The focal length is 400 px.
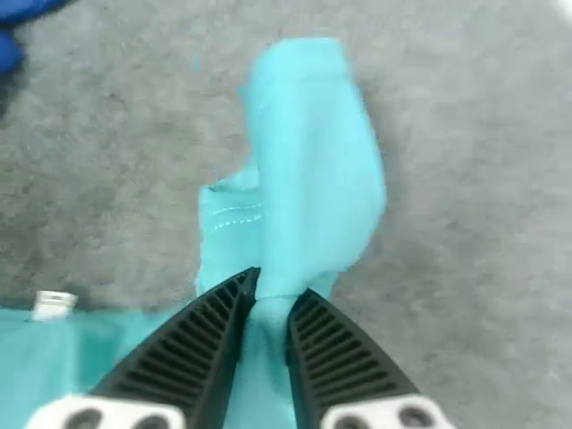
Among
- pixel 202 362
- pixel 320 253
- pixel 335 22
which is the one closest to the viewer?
pixel 202 362

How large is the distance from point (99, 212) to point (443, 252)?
0.192 metres

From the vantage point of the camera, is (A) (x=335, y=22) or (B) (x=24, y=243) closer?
(B) (x=24, y=243)

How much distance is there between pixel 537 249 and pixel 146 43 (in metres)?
0.254

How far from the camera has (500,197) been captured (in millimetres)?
244

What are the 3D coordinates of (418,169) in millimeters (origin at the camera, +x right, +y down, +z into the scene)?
(72, -27, 236)

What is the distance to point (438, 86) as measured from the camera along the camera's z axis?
9.32 inches

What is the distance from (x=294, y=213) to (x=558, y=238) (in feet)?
0.662

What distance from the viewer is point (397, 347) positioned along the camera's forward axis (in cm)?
23.4

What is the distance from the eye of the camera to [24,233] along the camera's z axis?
0.201 meters

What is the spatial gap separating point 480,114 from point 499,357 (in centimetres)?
14.6

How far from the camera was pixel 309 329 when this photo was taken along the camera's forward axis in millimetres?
104

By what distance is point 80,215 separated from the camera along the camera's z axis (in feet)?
0.674

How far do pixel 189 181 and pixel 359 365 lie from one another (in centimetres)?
15.3

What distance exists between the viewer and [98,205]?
20.7cm

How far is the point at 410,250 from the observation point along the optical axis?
0.235m

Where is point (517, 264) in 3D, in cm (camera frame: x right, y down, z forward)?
(13.5, 3.0, 24.6)

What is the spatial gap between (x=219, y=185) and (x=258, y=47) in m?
0.078

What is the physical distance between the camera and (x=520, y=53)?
245 mm

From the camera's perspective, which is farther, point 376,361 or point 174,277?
point 174,277

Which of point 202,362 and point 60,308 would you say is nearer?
point 202,362

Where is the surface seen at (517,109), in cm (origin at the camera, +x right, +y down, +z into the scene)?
(13.5, -6.4, 24.5)

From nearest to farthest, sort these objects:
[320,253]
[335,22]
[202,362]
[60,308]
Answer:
[202,362]
[320,253]
[60,308]
[335,22]
